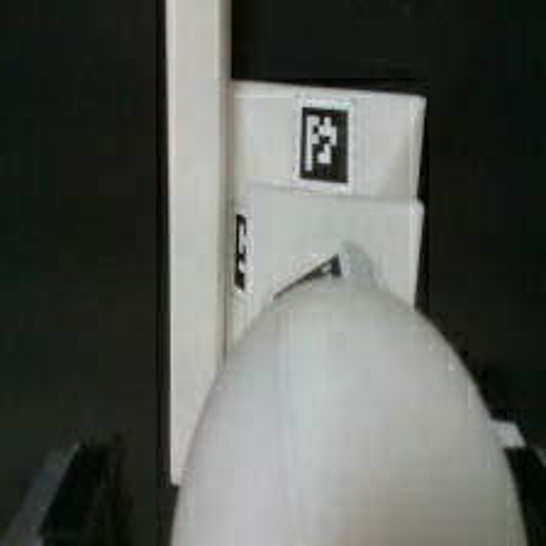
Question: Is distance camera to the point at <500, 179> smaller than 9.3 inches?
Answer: Yes.

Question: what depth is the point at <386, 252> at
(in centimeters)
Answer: About 12.2 centimeters.

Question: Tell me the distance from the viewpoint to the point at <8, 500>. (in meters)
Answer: About 0.222 meters.

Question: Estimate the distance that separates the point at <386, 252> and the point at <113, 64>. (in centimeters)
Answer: About 13.2 centimeters.

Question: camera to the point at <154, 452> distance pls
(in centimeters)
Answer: About 21.1 centimeters.

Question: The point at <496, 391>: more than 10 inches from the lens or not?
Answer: No.

